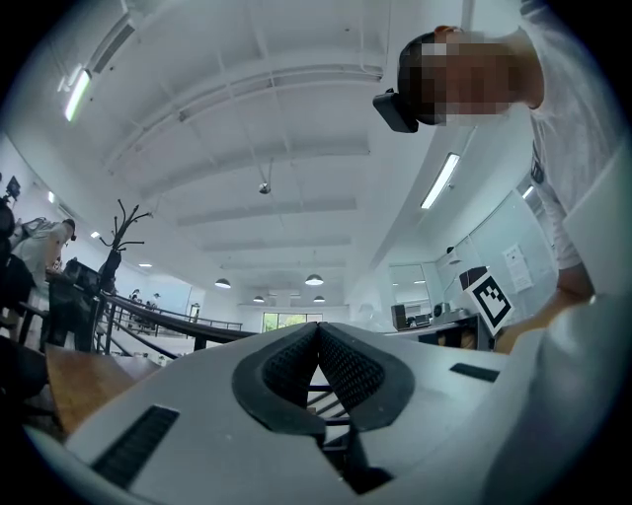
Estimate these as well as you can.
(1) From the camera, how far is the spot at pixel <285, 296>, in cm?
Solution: 723.3 cm
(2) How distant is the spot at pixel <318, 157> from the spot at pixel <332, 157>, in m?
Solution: 0.285 m
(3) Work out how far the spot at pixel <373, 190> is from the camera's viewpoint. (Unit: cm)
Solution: 278.8 cm
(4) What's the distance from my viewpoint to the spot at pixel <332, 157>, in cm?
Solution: 276.5 cm
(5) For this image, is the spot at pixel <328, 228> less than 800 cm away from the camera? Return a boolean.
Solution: True
